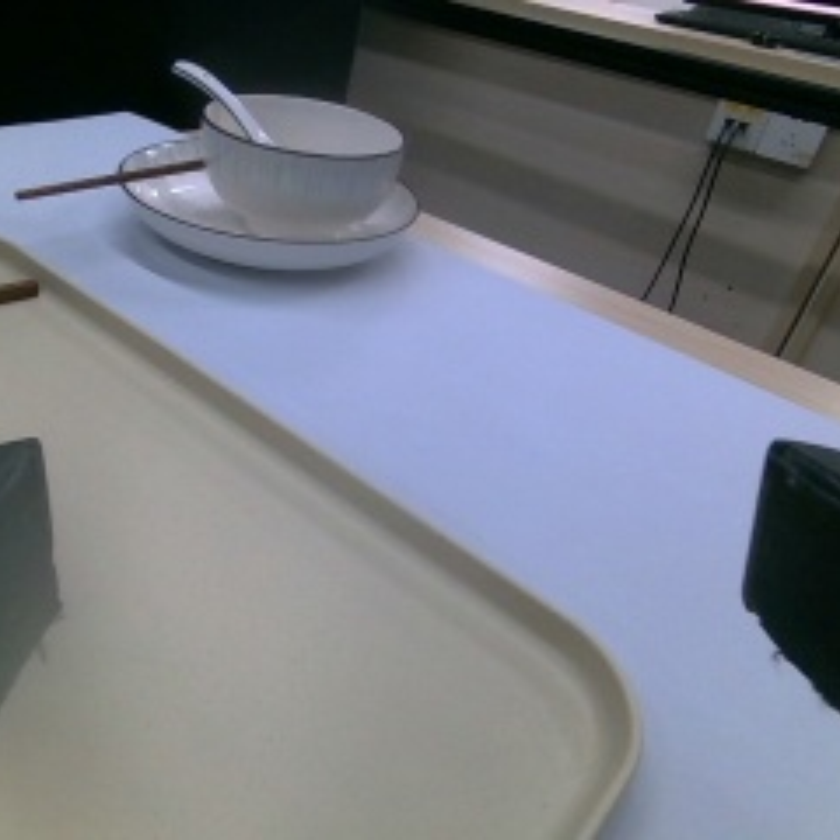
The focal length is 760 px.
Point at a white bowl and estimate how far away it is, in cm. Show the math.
Pixel: (309, 183)
Opposite edges: (206, 156), (397, 175)
Size in pixels = √((397 - 206)² + (175 - 156)²) = 192 px
Real size ≈ 10.2 cm
Distance = focal length × real size / size in pixels = 760 × 10.2 / 192 = 40.4 cm
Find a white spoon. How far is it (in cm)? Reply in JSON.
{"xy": [187, 68], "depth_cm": 43.2}
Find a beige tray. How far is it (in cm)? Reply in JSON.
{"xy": [302, 680], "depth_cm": 20.4}
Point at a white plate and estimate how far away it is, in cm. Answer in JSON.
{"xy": [365, 239], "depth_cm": 40.8}
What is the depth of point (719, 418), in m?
0.352
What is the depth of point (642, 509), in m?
0.289
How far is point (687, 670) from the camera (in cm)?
22.7
